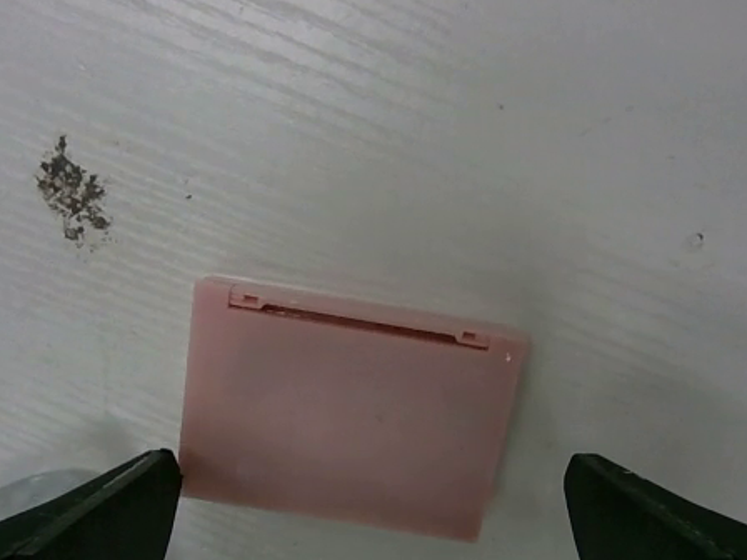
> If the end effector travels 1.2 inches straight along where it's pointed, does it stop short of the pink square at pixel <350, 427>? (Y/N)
N.
